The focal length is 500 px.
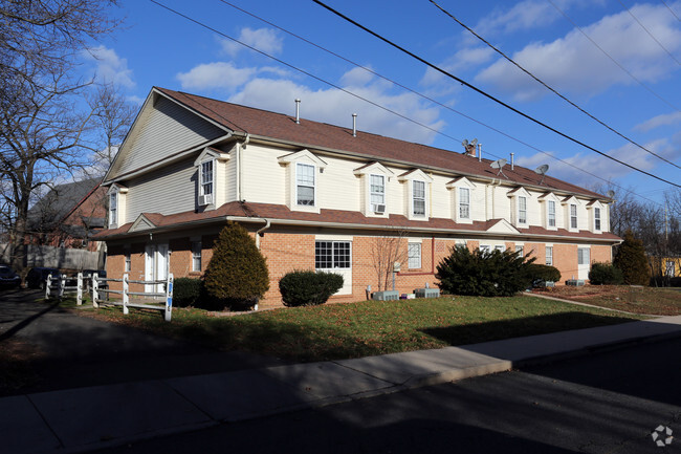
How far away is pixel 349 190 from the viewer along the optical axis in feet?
67.5

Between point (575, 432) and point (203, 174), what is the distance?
1587 cm

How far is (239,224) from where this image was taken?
1623cm

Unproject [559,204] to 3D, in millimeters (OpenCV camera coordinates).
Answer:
(14120, -1415, 32000)

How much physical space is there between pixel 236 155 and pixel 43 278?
71.5 feet

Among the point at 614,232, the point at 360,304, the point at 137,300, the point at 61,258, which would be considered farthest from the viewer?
the point at 614,232

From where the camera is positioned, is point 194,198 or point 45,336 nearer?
point 45,336

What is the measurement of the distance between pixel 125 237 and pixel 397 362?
18.4 meters

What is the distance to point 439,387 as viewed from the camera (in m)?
8.33

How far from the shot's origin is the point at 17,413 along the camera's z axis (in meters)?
5.95

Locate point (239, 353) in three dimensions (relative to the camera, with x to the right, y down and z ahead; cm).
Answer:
(-200, 251, 984)

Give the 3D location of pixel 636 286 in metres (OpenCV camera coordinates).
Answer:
(18.73, 3.78, 31.48)

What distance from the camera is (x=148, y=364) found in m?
8.73

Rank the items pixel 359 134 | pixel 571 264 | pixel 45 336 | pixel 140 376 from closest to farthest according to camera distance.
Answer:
pixel 140 376 < pixel 45 336 < pixel 359 134 < pixel 571 264

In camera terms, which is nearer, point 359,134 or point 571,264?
point 359,134

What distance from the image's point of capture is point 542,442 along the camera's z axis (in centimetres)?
559

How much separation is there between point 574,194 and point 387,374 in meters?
28.7

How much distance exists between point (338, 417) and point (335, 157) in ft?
48.0

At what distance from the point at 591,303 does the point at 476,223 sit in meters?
6.46

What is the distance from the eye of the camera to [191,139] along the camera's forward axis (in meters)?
20.5

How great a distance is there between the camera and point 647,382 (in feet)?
28.5

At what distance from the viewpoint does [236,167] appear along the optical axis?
1748cm

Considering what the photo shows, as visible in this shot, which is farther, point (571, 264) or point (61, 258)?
point (61, 258)
